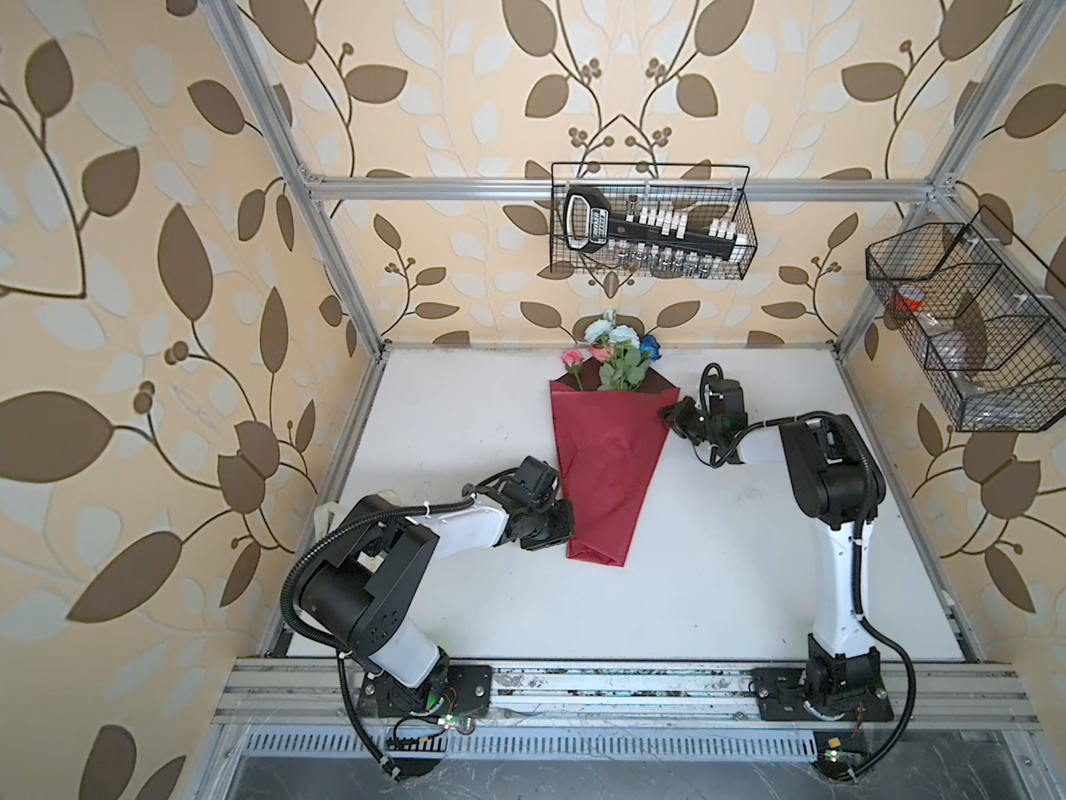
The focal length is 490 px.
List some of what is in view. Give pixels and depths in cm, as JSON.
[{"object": "black tool in basket", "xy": [590, 223], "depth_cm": 87.7}]
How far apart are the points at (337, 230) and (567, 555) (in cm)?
81.2
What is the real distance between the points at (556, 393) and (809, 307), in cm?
64.3
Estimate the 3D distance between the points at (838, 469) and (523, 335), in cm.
80.7
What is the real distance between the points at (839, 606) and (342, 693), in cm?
72.8
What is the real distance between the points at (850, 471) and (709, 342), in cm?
69.0
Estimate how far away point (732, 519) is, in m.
0.940
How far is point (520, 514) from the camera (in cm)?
69.6
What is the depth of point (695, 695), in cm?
76.0
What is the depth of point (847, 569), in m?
0.624
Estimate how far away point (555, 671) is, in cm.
78.6
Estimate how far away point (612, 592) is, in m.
0.885
